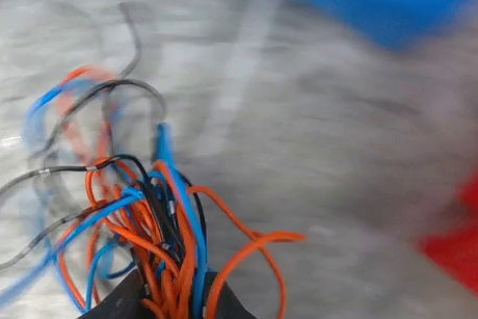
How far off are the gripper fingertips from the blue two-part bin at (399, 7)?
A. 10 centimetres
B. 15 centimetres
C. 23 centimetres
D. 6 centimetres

A

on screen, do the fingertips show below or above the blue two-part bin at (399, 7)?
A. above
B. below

B

